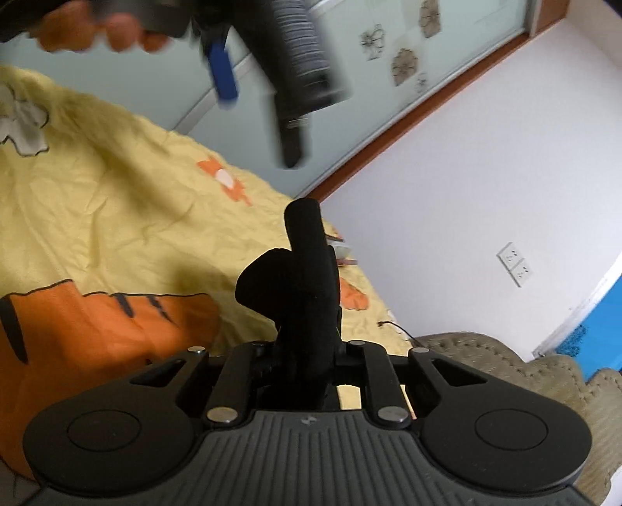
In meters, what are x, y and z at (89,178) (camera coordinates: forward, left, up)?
(0.165, 0.163, 0.063)

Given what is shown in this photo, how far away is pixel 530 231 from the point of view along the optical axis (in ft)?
3.236

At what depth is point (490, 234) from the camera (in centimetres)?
106.0

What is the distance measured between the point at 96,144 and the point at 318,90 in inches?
7.89

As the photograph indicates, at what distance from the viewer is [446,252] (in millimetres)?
1127

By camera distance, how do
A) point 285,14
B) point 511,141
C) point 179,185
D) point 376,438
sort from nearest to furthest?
point 376,438
point 285,14
point 179,185
point 511,141

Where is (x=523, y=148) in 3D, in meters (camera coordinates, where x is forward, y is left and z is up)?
(1.005, -0.997, 0.531)

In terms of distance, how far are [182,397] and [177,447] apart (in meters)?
0.020

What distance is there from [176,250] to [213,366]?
151 mm

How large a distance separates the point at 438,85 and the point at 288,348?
57.15 inches

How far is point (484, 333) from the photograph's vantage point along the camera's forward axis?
40.37 inches

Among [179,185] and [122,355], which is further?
[179,185]

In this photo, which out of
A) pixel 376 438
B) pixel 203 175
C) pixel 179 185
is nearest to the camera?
pixel 376 438

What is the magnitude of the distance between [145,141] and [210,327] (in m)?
0.224

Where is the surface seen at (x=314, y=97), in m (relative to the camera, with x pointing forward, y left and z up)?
(0.123, -0.003, 0.079)

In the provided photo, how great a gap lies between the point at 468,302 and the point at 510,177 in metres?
0.596

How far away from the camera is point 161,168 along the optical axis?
0.255m

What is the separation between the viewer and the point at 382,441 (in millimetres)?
48

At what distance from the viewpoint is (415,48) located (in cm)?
81.3

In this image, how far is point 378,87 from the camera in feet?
3.094

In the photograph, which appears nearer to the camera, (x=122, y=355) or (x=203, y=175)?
(x=122, y=355)

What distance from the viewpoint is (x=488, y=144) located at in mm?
1078

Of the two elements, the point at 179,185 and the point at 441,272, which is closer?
the point at 179,185
